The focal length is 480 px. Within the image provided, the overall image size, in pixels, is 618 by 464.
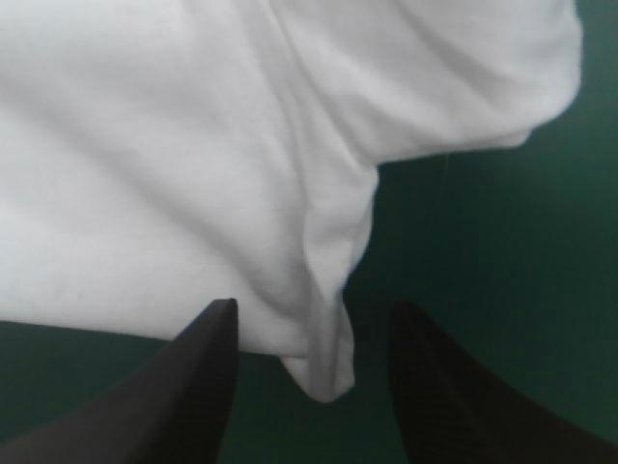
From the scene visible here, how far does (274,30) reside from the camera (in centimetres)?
10.2

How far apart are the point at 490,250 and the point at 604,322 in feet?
0.110

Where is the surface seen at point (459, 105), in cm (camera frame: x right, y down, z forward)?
(3.1, -2.1, 9.9)

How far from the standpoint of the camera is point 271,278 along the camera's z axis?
12.7cm

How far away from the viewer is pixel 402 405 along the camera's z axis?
0.108 meters

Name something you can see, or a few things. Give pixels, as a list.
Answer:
- shirt (323, 357)

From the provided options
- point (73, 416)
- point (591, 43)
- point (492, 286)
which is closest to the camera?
point (73, 416)

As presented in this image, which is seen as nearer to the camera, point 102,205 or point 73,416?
point 73,416

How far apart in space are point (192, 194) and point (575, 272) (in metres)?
0.096

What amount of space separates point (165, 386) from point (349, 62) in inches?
2.82

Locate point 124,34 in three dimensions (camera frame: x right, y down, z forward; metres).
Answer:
(-0.041, -0.039, 0.108)

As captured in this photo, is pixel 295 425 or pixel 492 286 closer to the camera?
pixel 492 286

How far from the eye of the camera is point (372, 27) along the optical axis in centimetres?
9.8

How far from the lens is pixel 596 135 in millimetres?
102

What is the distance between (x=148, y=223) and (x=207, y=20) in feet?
0.184

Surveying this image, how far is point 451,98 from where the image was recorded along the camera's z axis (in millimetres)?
99

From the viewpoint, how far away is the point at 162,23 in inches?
4.15

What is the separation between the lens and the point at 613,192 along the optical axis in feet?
0.348
